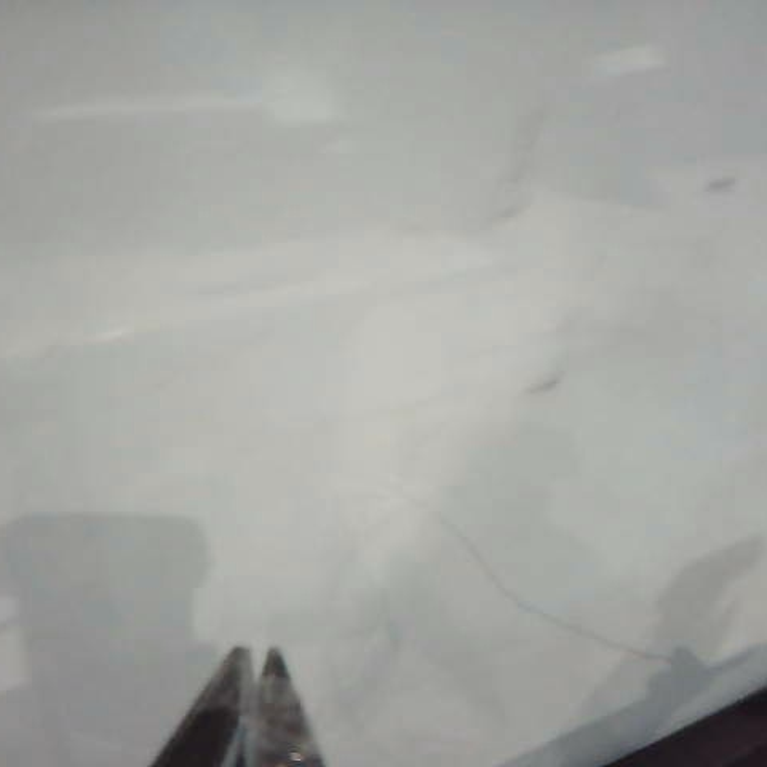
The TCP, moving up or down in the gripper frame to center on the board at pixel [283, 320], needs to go 2.7 centimeters down.
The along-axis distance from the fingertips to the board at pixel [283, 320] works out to 17.5 centimeters.
